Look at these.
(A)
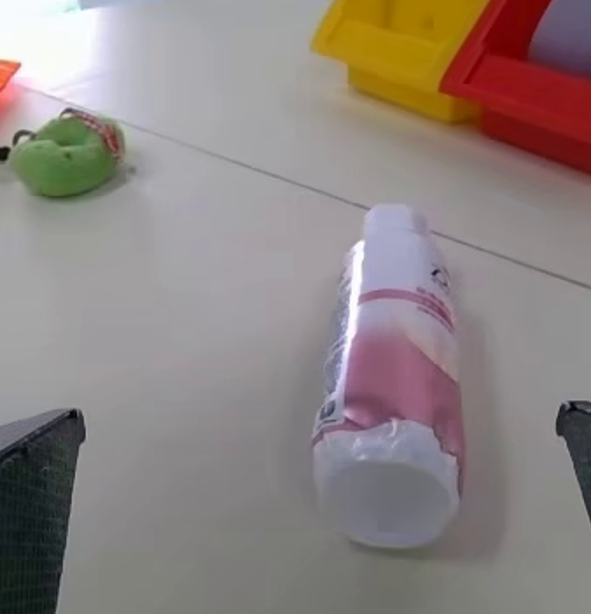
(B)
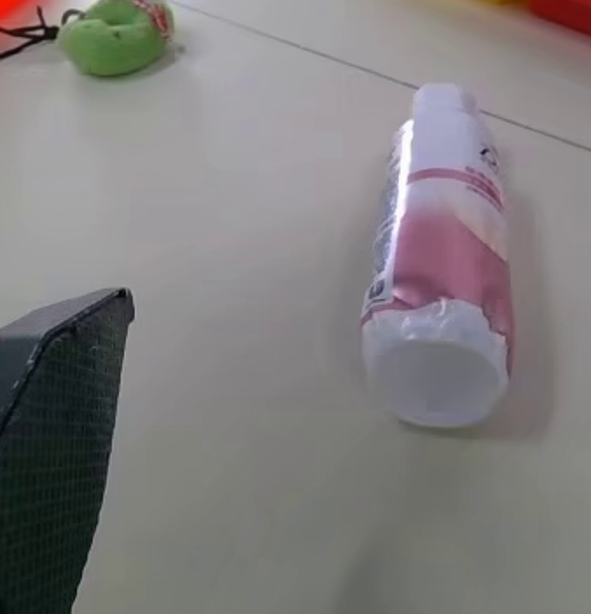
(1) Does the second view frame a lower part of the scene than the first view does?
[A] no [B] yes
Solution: B
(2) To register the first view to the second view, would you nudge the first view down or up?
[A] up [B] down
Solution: A
